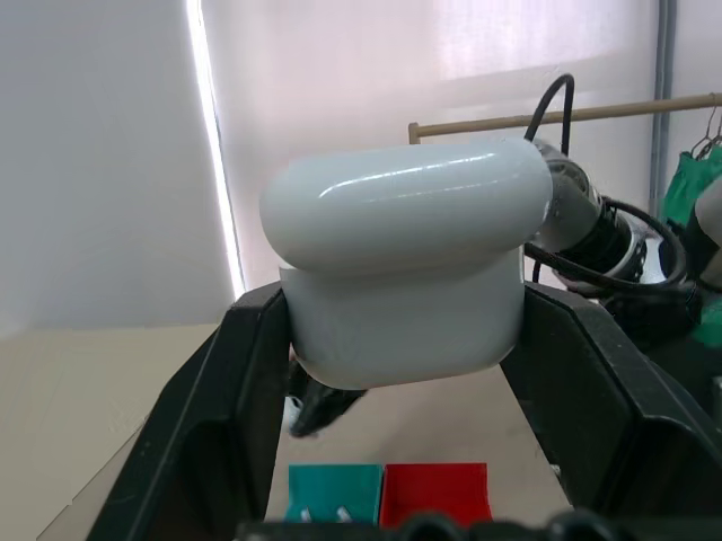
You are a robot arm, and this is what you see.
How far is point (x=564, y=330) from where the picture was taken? 0.076 m
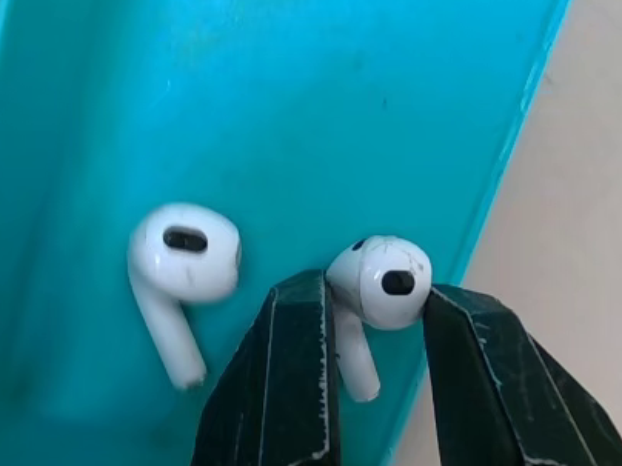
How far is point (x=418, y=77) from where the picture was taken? 0.107 m
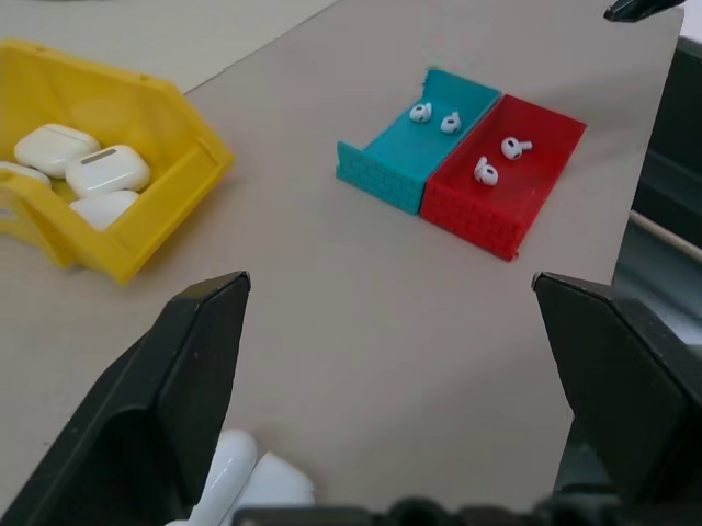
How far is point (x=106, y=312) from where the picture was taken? 0.243 m
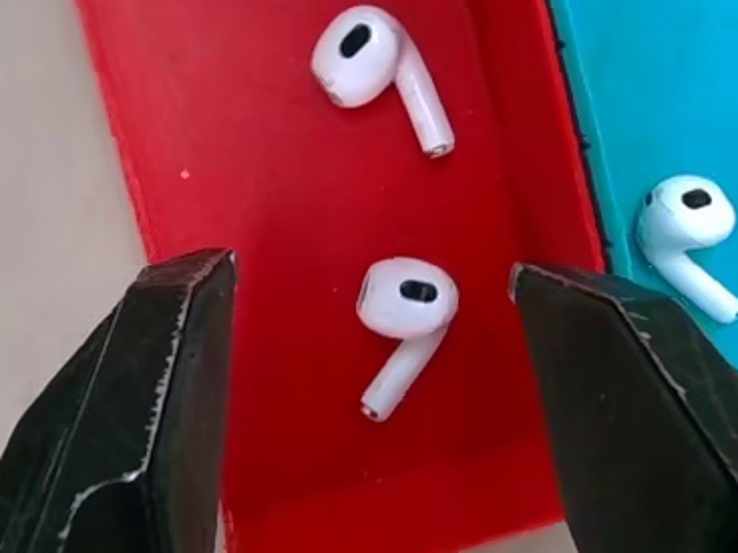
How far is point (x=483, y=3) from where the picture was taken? 0.160 m
